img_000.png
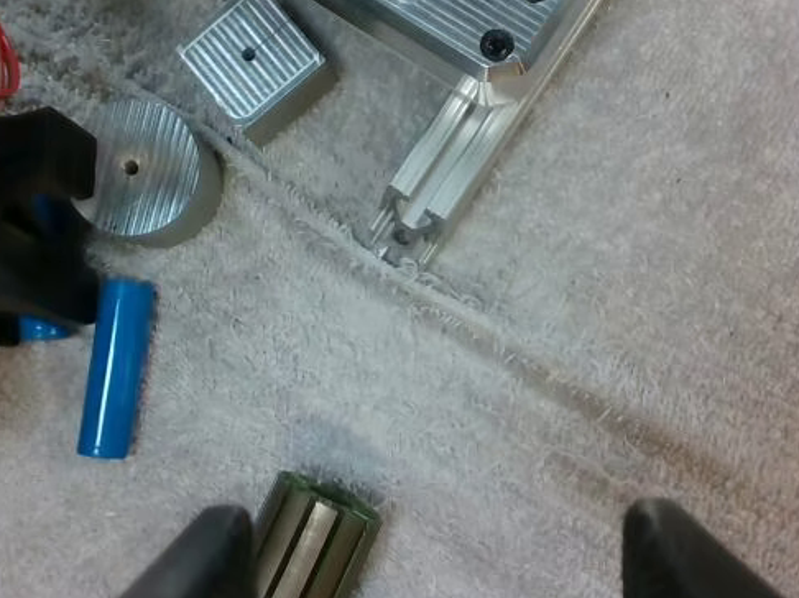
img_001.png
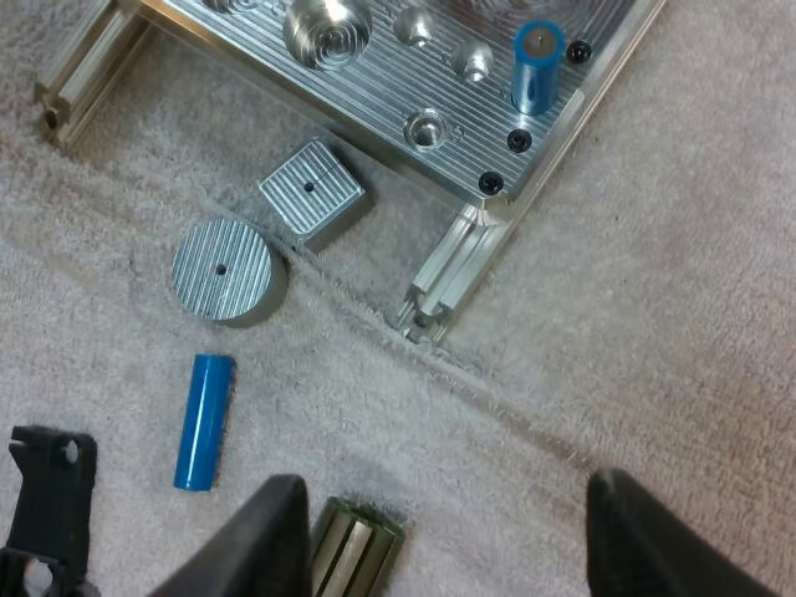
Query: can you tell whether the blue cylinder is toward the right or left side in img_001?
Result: left
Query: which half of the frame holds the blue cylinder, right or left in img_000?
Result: left
